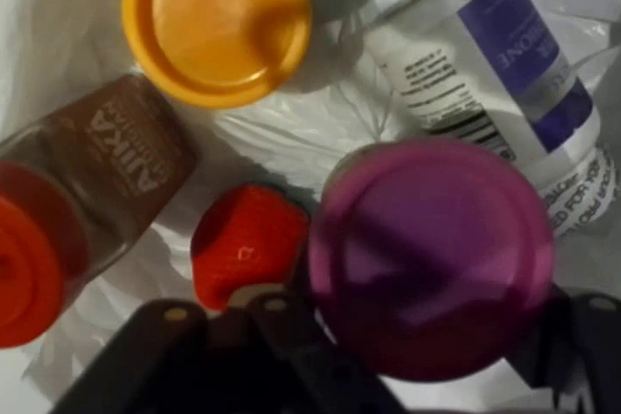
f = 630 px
The span of the purple-lidded cup from edge to edge is 5.1 centimeters.
Seen from the camera, the purple-lidded cup lies at a depth of 13.2 centimeters.
